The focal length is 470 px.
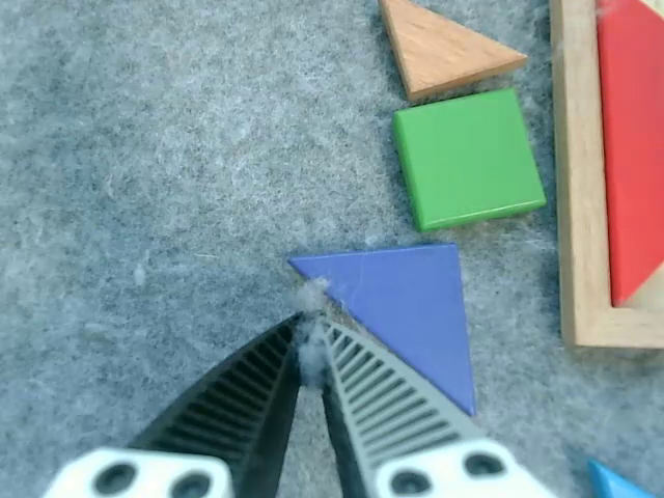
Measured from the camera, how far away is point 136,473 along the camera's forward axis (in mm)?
70

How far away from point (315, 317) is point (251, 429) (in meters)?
0.046

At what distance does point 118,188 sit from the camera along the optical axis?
14.8 cm

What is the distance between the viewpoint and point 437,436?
3.14 inches

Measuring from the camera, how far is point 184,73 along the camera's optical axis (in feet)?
0.493

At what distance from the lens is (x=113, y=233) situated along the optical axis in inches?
5.75

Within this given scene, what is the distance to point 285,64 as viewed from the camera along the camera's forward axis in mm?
147

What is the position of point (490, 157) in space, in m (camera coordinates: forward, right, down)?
(0.130, 0.044, -0.025)

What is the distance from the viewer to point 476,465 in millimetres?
73

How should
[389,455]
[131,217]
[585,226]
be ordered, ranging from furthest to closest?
[131,217]
[585,226]
[389,455]

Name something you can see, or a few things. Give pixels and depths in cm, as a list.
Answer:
- green square [467, 158]: 13.0 cm
- dark blue triangle [404, 306]: 12.6 cm

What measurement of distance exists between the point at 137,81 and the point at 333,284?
0.092 metres

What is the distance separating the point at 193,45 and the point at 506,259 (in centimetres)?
11.8

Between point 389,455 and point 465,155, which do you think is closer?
point 389,455

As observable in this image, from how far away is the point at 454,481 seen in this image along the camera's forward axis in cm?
6.8

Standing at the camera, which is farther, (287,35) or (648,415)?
(287,35)

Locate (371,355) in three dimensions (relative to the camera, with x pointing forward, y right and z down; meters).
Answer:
(0.107, 0.009, 0.024)

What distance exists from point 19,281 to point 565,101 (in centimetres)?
17.1
